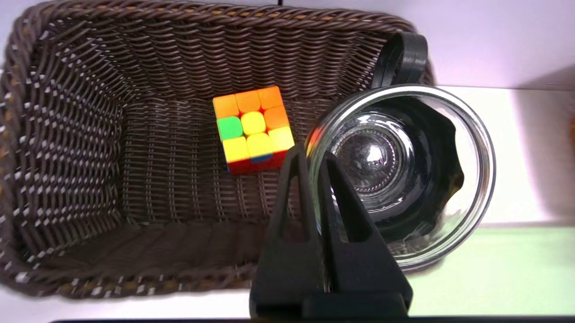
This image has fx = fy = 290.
[request] what is distance of the spot at [237, 285] to the camera
Roughly is fine.
[reply] Looks like 7 in.
[request] what is distance of the spot at [390, 161] to the camera
Roughly is fine.
[reply] Looks like 5 in.
[request] what is distance of the spot at [170, 30] to the camera
Roughly is fine.
[reply] Looks like 9 in.
[request] what is distance of the spot at [55, 32] to the camera
Roughly is fine.
[reply] Looks like 8 in.
[request] what is distance of the spot at [44, 193] to the camera
Roughly is fine.
[reply] Looks like 8 in.
[request] what is distance of the spot at [173, 137] to the camera
Roughly is fine.
[reply] Looks like 11 in.
[request] Depth of the spot at [385, 28] from the viewer? Roughly is fine.
[reply] The spot at [385, 28] sits about 9 in away.
